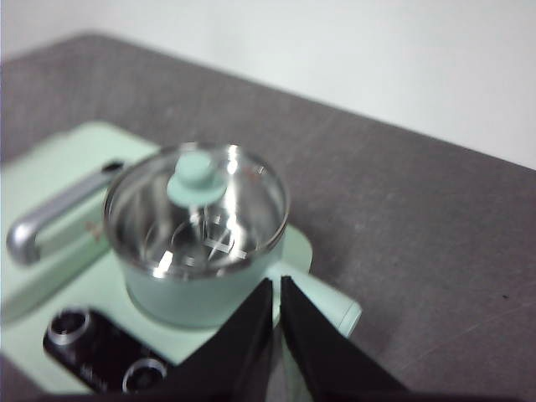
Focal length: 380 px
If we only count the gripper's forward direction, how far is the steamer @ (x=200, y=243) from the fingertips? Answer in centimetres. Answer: 21 centimetres.
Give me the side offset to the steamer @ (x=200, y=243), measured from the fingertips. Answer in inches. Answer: Left: 3 inches.
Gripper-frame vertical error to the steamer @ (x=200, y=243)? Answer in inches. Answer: Down: 4 inches.
